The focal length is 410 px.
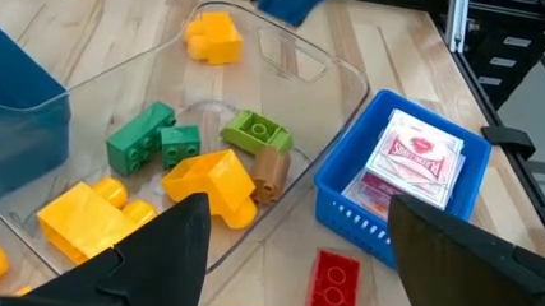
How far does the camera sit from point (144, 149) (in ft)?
1.146

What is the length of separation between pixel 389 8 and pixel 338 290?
0.505m

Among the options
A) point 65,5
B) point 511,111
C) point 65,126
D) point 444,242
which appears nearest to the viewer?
point 444,242

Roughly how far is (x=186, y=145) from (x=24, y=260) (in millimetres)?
145

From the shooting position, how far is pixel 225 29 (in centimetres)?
47.1

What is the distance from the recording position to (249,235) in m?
0.338

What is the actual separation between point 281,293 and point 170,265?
0.830ft

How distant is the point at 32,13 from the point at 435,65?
1.698ft

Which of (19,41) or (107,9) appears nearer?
(19,41)

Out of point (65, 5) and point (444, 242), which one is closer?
point (444, 242)

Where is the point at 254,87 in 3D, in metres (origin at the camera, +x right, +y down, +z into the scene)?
(-0.020, -0.074, 0.462)

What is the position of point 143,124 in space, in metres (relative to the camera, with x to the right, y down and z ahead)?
(-0.109, -0.024, 0.348)

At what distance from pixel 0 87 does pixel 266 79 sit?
0.270 m

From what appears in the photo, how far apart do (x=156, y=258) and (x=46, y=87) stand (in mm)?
310

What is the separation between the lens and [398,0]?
0.656m

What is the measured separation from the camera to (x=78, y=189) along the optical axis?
0.968 feet

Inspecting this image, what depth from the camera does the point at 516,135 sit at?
474 millimetres

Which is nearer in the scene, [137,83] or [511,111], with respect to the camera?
[137,83]

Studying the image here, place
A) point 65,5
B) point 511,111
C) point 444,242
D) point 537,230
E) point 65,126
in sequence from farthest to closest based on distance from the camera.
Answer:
1. point 511,111
2. point 65,5
3. point 537,230
4. point 65,126
5. point 444,242

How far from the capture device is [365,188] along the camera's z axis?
34.7 centimetres

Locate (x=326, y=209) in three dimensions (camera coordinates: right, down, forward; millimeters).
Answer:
(43, 46, 339)

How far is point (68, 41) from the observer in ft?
1.502

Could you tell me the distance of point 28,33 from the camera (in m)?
0.456
